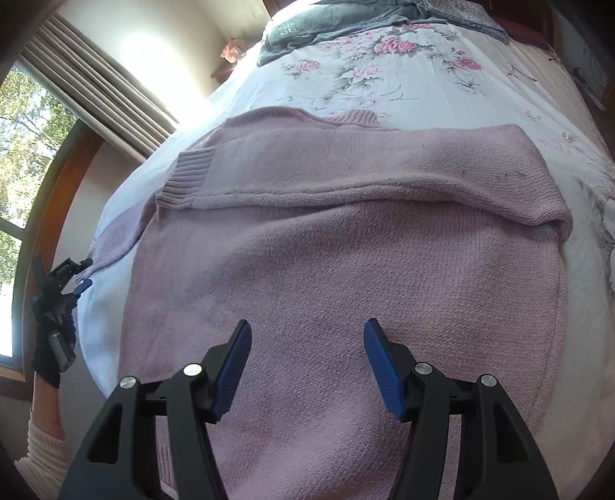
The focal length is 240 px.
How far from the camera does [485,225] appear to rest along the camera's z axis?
12.2 cm

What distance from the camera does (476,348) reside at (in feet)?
0.31

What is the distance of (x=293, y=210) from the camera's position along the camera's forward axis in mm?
179

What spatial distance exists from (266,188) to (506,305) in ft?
0.66

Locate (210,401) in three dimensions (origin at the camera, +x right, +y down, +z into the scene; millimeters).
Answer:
(-32, 47, 63)

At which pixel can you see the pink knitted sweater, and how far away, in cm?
(346, 239), 15.2 cm

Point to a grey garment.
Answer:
(307, 27)

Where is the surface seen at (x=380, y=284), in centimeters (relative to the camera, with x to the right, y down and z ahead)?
(4.3, 1.4, 13.6)

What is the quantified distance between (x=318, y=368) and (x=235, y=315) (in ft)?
0.26

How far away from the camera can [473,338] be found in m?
0.10

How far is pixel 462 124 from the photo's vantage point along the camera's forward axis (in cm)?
30.5

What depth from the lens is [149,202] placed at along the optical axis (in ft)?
0.96

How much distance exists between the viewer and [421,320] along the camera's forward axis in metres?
0.12

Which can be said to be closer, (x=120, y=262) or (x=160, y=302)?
(x=160, y=302)

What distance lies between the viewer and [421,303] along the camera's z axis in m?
0.12

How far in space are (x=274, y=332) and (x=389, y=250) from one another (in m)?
0.09

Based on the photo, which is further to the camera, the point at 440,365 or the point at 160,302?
the point at 160,302

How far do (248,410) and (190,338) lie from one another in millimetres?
90

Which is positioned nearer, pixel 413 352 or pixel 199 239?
pixel 413 352
